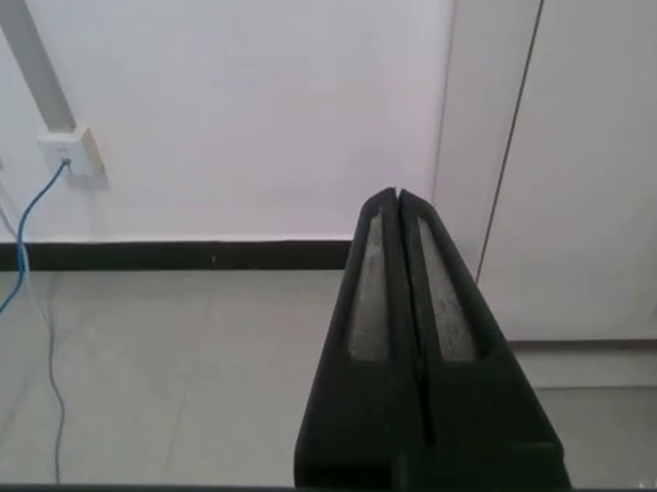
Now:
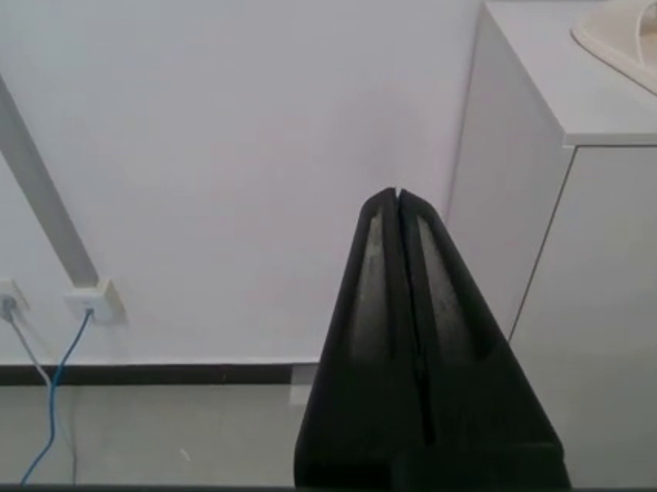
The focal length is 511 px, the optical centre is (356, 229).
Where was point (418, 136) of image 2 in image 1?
out of view
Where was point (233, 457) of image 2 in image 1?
[223, 334]
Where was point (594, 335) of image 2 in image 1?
[622, 50]
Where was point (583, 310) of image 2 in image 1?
[610, 0]
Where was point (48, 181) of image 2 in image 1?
out of view
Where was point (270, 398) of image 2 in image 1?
[264, 287]
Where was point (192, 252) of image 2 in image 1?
[175, 86]
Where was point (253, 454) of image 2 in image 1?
[244, 332]
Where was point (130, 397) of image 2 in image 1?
[113, 281]
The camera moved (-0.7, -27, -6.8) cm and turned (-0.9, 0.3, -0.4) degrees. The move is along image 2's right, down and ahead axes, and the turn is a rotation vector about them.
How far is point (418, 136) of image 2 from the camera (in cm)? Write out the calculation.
Same point in image 1: out of view, so can't triangulate
Estimated depth ≈ 69.9 cm
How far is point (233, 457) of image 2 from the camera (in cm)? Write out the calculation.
Same point in image 1: (223, 334)
Lens distortion: small
With the camera's turn undone = (223, 334) rotated by (0.9, -0.3, 0.4) degrees = (220, 325)
Disparity in y = 325 - 457 = -132 px
Pixels from centre = 325 - 229 = 96 px
Depth = (focal length × move down - pixels from centre × move ahead) / disparity = (511 × (-27) - 96 × (-6.8)) / (-132) = (-13797 - (-652.8)) / (-132) = -13144.2 / (-132) = 99.6 cm
